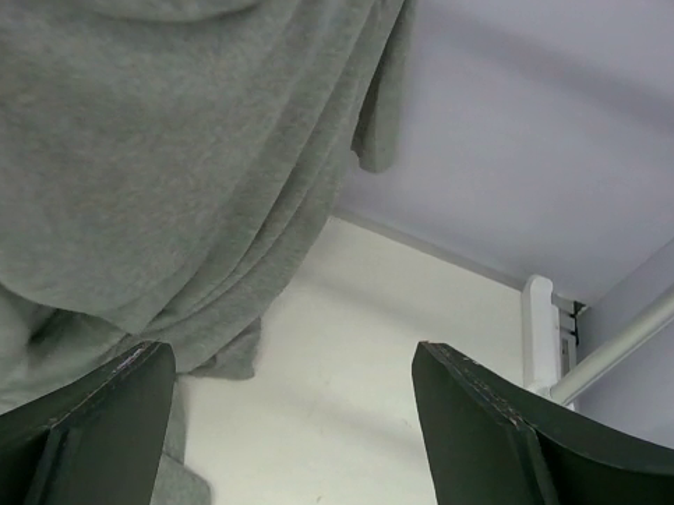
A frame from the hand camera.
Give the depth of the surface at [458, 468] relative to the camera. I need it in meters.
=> 0.110 m
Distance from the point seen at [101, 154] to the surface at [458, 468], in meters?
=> 0.265 m
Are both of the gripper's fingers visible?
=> Yes, two dark fingers can be seen at the bottom of the photo.
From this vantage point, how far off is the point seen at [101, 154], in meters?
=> 0.301 m
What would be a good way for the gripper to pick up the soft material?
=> Pinch a fold gently, then lift slowly.
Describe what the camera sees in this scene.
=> A grey piece of fabric hangs in folds on the left, over a plain white surface. Behind it is a pale, lilac-tinted wall, and a white bar with a white bracket is on the right. Two dark gripper fingers reach in from the bottom of the view.
